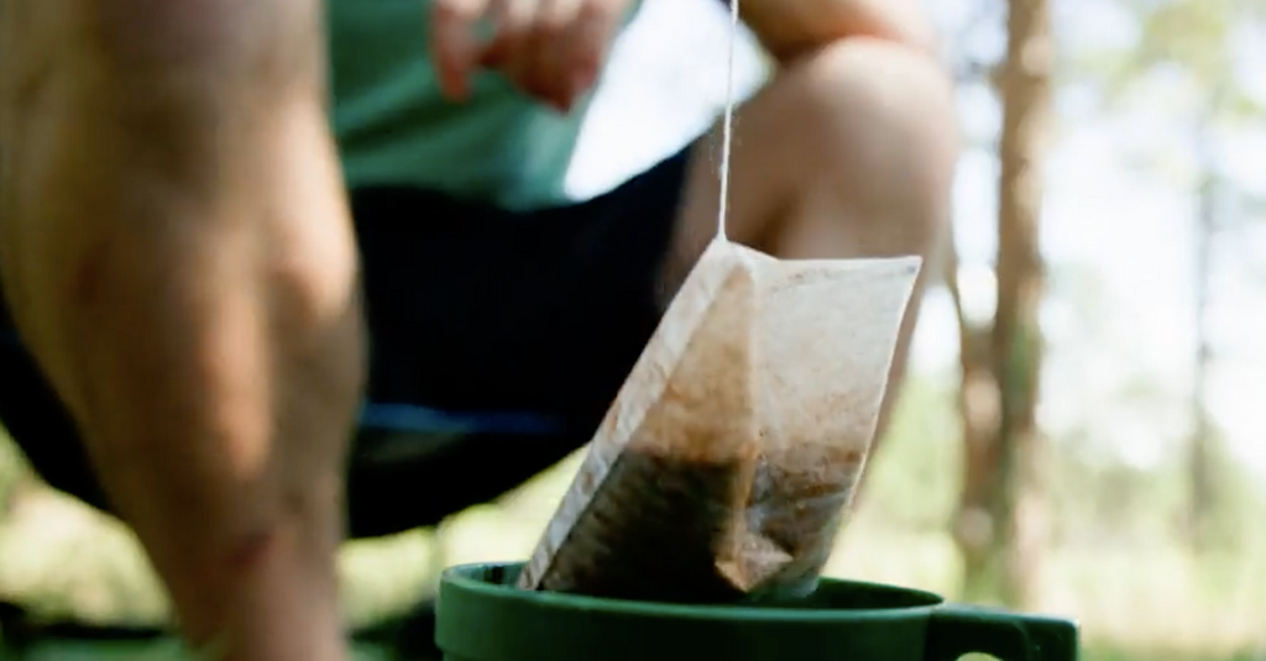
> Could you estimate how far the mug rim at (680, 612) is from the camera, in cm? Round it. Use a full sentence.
Looking through the camera, the mug rim at (680, 612) is about 34 cm away.
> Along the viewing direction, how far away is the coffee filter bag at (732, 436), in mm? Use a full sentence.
The depth of the coffee filter bag at (732, 436) is 361 mm.
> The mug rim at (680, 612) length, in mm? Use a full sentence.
The length of the mug rim at (680, 612) is about 84 mm.
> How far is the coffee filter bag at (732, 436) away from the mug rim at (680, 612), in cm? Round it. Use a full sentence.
The segment joining the coffee filter bag at (732, 436) and the mug rim at (680, 612) has a length of 4 cm.
